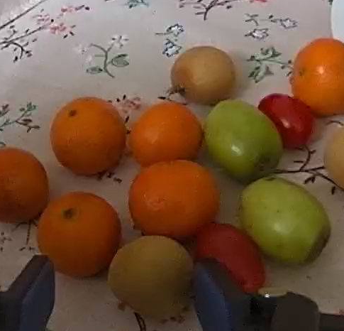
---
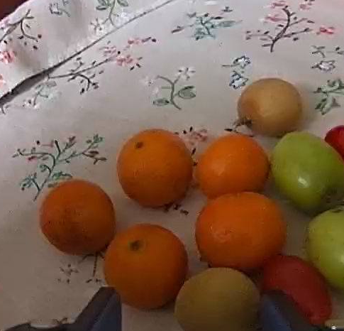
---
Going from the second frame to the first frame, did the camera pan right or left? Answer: Right
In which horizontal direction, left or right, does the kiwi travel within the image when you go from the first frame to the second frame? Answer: Right
